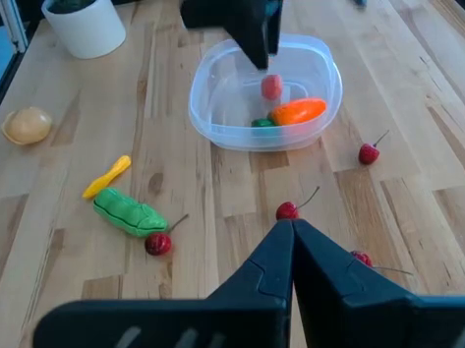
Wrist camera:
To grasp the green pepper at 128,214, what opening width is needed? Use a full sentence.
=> The estimated width of the green pepper at 128,214 is 3.1 centimetres.
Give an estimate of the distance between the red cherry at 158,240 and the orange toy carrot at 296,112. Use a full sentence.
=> A string stretched from the red cherry at 158,240 to the orange toy carrot at 296,112 would measure 19.8 centimetres.
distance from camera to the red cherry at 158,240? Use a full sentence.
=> Looking through the camera, the red cherry at 158,240 is about 31.3 centimetres away.
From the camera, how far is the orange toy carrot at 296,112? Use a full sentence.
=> From the look of it, the orange toy carrot at 296,112 is 35.7 centimetres from the camera.
